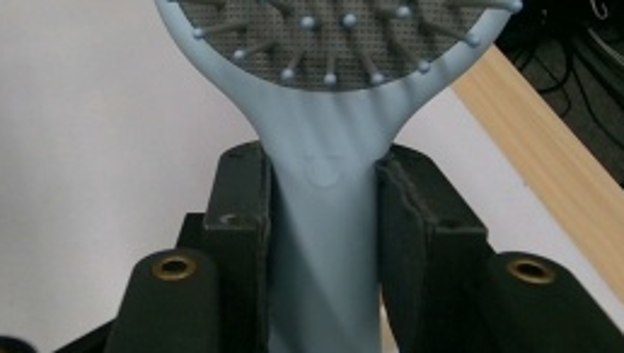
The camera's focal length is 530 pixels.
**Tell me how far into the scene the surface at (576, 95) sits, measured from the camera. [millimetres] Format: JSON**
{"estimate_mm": 1474}

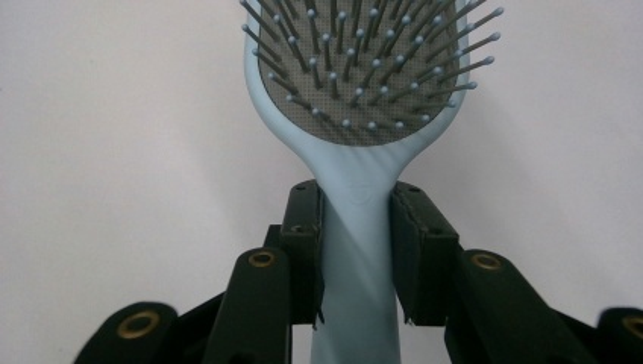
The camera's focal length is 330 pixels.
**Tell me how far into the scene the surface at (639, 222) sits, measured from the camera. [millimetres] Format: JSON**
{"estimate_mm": 196}

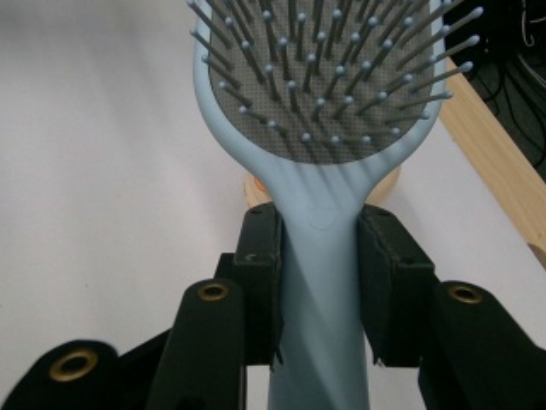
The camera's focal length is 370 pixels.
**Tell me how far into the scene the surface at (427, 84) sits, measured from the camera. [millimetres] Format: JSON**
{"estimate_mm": 93}

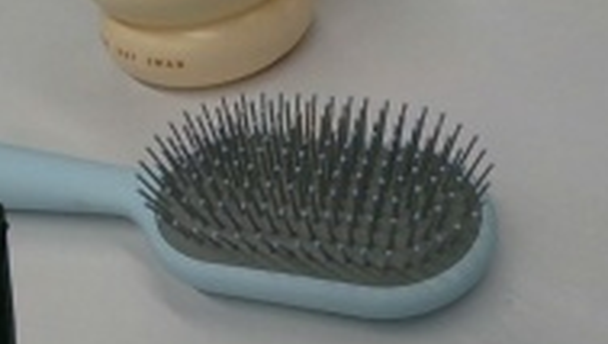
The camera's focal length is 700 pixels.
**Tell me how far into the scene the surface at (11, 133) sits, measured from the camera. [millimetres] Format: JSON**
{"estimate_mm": 314}

